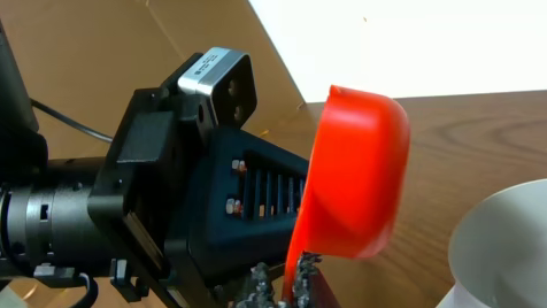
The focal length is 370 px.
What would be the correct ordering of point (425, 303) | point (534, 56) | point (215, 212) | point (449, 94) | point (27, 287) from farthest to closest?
point (27, 287), point (449, 94), point (534, 56), point (425, 303), point (215, 212)

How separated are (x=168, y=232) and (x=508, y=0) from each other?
527mm

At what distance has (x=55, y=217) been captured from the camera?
0.148 metres

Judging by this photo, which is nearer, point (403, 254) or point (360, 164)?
point (360, 164)

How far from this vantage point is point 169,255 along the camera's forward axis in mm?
131

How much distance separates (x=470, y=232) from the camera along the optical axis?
263 millimetres

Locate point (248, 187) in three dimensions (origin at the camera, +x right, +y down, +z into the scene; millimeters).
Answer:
(-10, 14, 154)

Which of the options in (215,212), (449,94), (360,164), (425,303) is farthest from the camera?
(449,94)

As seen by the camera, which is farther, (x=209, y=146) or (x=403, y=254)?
(x=403, y=254)

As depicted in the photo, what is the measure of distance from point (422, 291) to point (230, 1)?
82.3 centimetres

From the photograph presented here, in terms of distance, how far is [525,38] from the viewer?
1.587 feet

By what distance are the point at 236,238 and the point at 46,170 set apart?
94 millimetres

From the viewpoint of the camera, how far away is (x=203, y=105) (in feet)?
0.523

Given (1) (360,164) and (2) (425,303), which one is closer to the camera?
(1) (360,164)

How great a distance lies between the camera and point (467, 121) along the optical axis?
536 mm

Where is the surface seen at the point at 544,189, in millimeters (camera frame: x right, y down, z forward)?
(190, 25, 258)

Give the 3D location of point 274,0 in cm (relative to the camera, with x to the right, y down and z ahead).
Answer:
(0.2, -35.6, 87.8)

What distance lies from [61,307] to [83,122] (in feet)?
1.289

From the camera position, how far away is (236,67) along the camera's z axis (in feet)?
0.660

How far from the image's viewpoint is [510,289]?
0.250 meters

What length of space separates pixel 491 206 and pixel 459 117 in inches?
12.62

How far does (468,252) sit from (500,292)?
0.033 meters

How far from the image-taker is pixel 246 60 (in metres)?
0.211
